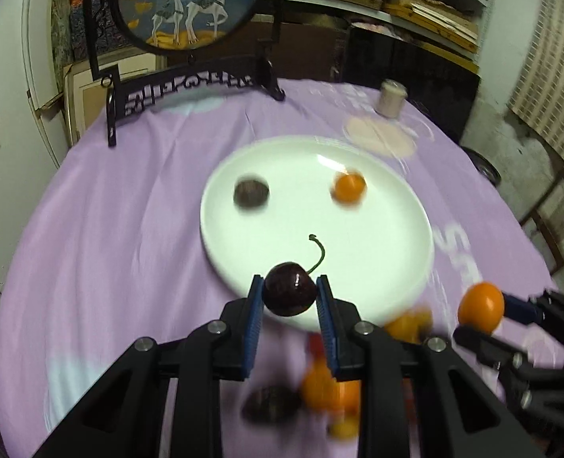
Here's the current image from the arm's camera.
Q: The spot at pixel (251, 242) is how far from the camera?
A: 24.4 centimeters
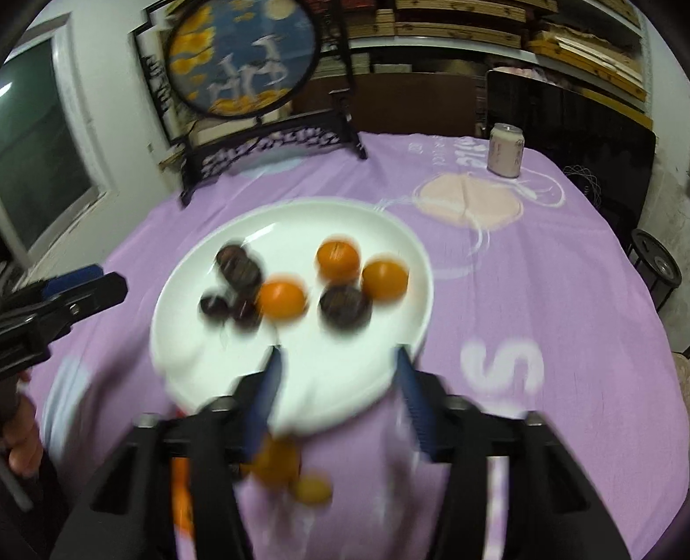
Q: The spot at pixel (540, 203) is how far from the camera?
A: 31.6 centimeters
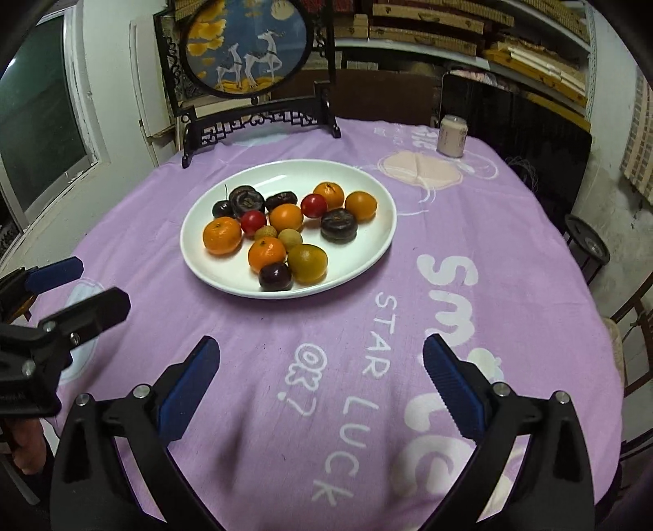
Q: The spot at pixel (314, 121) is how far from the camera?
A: 57.8 centimeters
